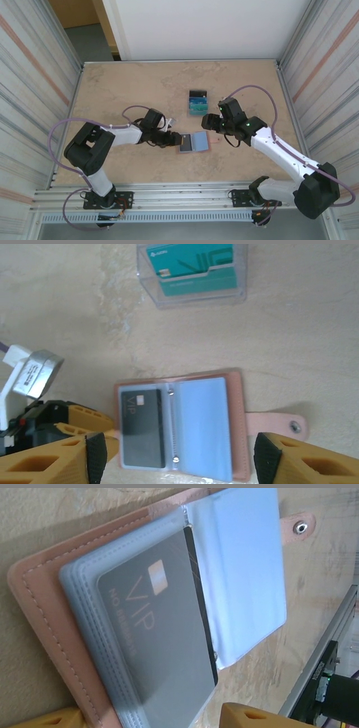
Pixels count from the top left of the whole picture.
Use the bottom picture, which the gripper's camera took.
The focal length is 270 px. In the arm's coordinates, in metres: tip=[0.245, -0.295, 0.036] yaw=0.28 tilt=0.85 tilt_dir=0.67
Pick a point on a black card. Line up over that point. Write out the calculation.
Black card: pixel (151, 640)
Where the gripper would land: (136, 709)
Gap right in the image ≈ 0.008 m
Gap up in the image ≈ 0.025 m
Image right, in the arm's axes = (cos(yaw), sin(yaw)) = (cos(0.28), sin(0.28)) = (0.961, 0.276)
Image up, in the arm's axes = (-sin(yaw), cos(yaw)) = (-0.276, 0.961)
Move = gap right × image right + gap up × image up = 0.008 × (0.961, 0.276) + 0.025 × (-0.276, 0.961) = (0.001, 0.026) m
New position = tip + move = (0.245, -0.295) + (0.001, 0.026) = (0.246, -0.269) m
Length of the move = √(0.001² + 0.026²) = 0.026 m
Lined up before moving (within 0.02 m)? 0.026 ≥ 0.02, so no
